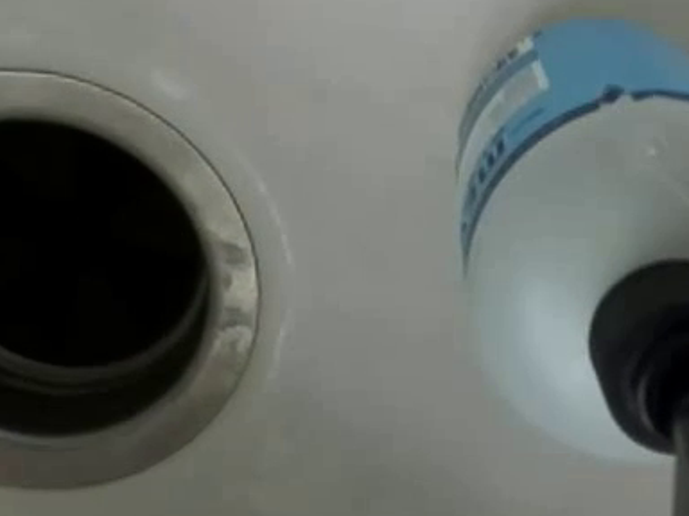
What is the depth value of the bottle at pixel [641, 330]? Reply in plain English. Close to 183 millimetres.
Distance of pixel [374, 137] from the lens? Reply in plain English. 334 millimetres or so.
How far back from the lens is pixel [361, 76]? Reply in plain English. Depth: 329 millimetres.
